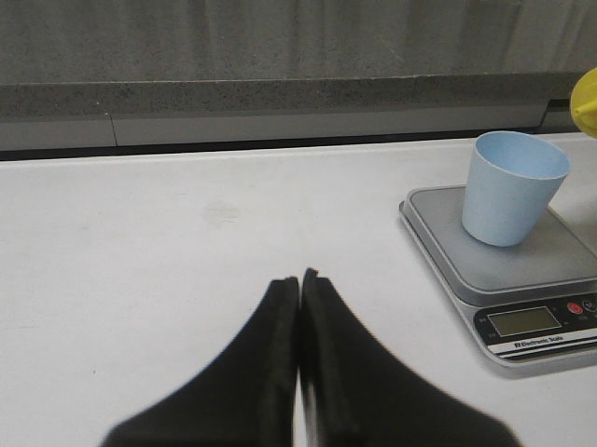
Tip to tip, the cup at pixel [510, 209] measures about 4.0 in.
